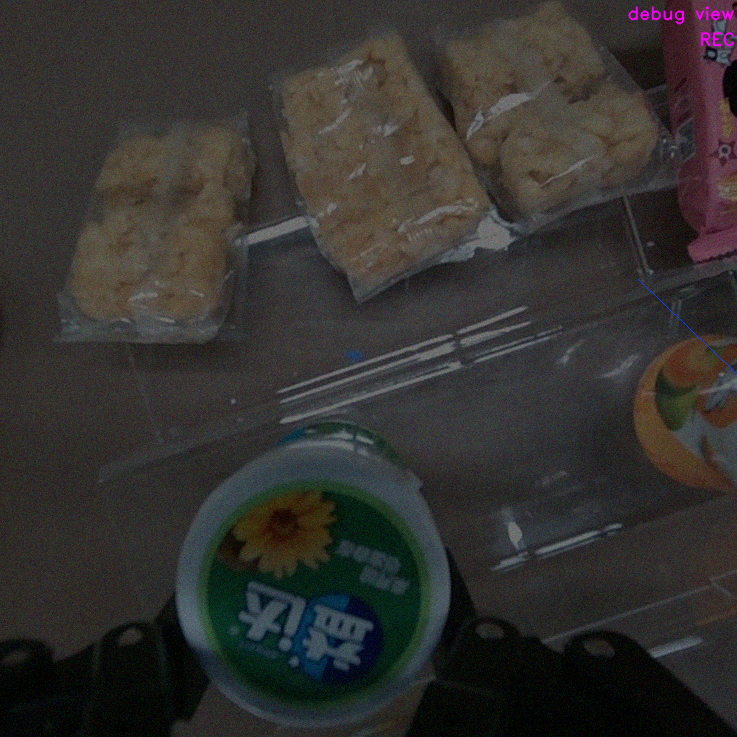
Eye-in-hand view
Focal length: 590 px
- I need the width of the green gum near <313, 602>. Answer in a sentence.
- The real-world width of the green gum near <313, 602> is close to 0.054 m.
